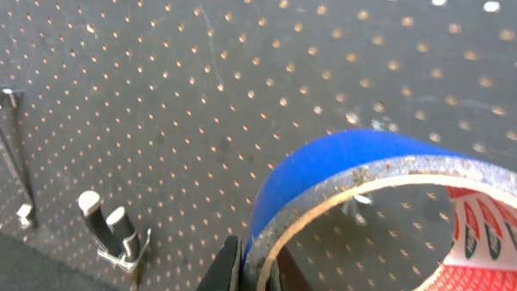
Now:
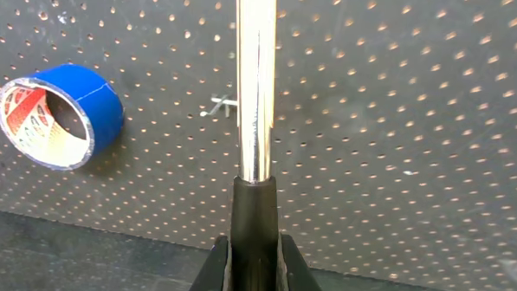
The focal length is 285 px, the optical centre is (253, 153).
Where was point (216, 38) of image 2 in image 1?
out of view
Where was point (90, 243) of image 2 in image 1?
out of view
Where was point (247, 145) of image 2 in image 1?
moved
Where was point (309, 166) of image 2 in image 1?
out of view
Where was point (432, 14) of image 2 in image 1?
out of view
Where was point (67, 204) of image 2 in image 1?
out of view
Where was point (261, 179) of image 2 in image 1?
moved
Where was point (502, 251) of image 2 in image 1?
out of view
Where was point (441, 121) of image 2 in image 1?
out of view
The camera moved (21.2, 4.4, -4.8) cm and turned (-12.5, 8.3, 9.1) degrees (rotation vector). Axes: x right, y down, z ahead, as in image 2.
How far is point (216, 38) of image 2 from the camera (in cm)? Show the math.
In image 1: out of view, so can't triangulate
Depth ~ 23.7 cm
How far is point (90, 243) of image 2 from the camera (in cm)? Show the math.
In image 1: out of view, so can't triangulate
Depth ~ 39.7 cm
